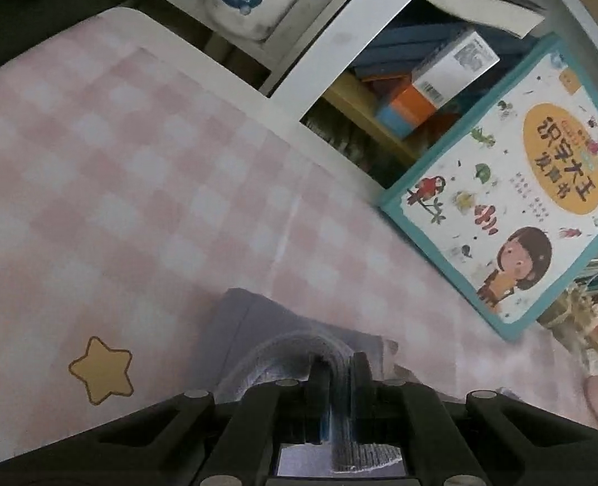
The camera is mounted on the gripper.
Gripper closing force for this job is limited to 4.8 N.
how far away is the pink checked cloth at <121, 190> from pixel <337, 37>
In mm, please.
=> 234 millimetres
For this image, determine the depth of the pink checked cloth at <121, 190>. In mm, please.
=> 250 millimetres
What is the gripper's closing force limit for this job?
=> 4.8 N
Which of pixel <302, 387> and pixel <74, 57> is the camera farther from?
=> Pixel <74, 57>
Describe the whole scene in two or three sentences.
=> A table with a checked covering is seen at a tilt, with a folded grey cloth on it near the dark gripper at the bottom. A children's book with Chinese writing and cartoon pictures is at the upper right. Behind the table edge is a white shelf unit holding books and a small box.
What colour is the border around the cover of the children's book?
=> The border is teal.
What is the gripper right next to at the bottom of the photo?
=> The gripper is next to a folded piece of grey fabric on the table.
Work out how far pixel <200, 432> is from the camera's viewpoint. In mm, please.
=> 81 millimetres
